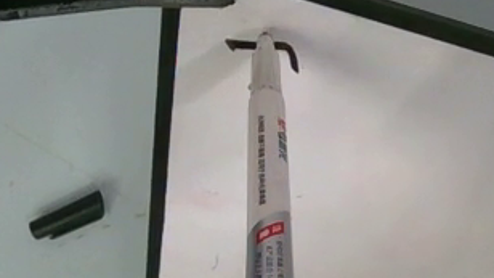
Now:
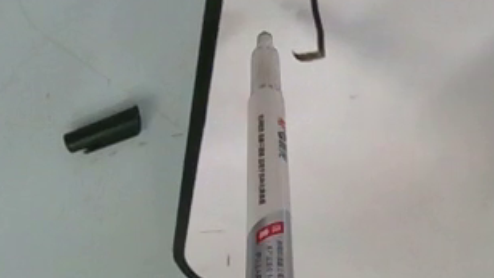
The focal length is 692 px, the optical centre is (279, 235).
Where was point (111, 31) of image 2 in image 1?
[71, 117]
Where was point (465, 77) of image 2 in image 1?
[403, 178]
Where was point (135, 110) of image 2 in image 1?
[97, 194]
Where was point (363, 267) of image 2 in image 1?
out of view
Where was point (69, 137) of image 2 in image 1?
[35, 224]
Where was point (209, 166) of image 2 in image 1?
[170, 259]
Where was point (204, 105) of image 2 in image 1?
[160, 206]
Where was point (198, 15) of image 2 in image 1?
[154, 96]
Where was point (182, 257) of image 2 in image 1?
out of view
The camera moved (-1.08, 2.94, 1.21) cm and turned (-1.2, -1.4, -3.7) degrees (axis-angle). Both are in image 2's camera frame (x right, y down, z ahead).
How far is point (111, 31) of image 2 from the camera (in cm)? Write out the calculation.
Same point in image 1: (71, 117)
Lens distortion: small
With the camera's turn undone = (71, 117) rotated by (1.2, 1.4, 3.7) degrees = (97, 90)
Disparity in y = 90 - 31 = 59 px
Pixels from centre = 90 - 235 = -145 px
Depth = (focal length * move down - pixels from centre * move ahead) / disparity = (692 * 2.94 - (-145) * 1.21) / 59 = (2034.48 - (-175.45)) / 59 = 2209.93 / 59 = 37.5 cm
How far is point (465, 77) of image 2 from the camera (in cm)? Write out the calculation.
Same point in image 1: (403, 178)
Lens distortion: small
With the camera's turn undone = (403, 178) rotated by (1.2, 1.4, 3.7) degrees = (425, 172)
Disparity in y = 172 - 77 = 95 px
Pixels from centre = 172 - 235 = -63 px
Depth = (focal length * move down - pixels from centre * move ahead) / disparity = (692 * 2.94 - (-63) * 1.21) / 95 = (2034.48 - (-76.23)) / 95 = 2110.71 / 95 = 22.2 cm
